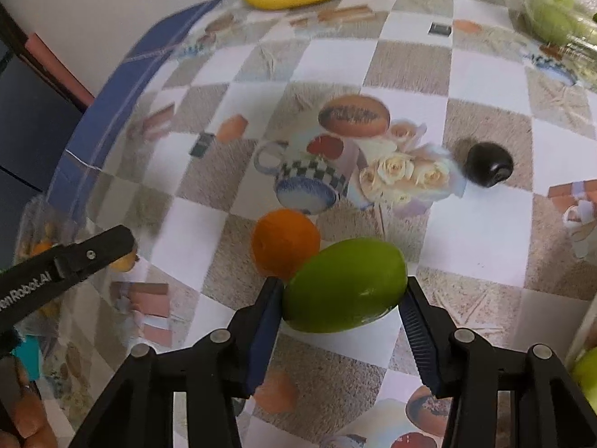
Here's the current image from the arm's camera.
Q: The green mango near (348, 285) — how long is it in cm?
A: At its longest, the green mango near (348, 285) measures roughly 5 cm.
Q: What gripper opening do I need for the green mango near (348, 285) in cm?
A: In reality, the green mango near (348, 285) is 3 cm wide.
Q: In this picture, how far from the camera is the green mango near (348, 285) in cm?
A: In this image, the depth of the green mango near (348, 285) is roughly 10 cm.
